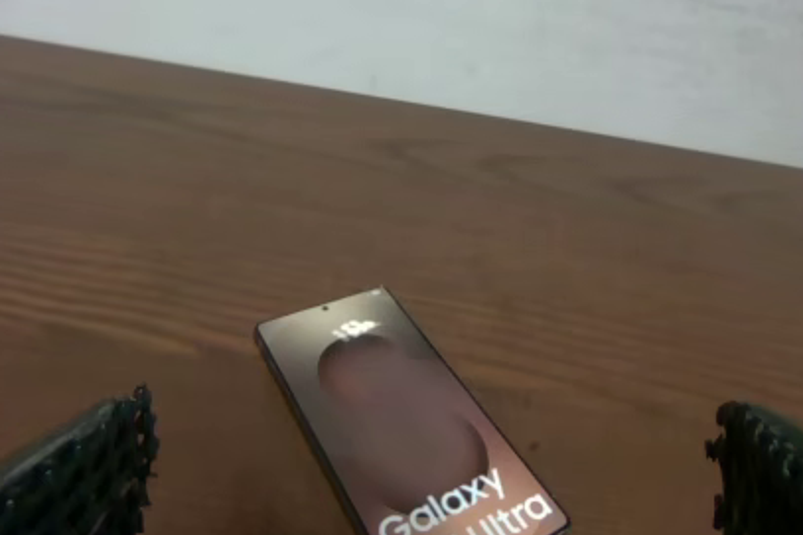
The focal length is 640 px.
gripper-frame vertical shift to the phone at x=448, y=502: 147 millimetres down
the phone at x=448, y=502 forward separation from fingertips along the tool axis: 109 millimetres
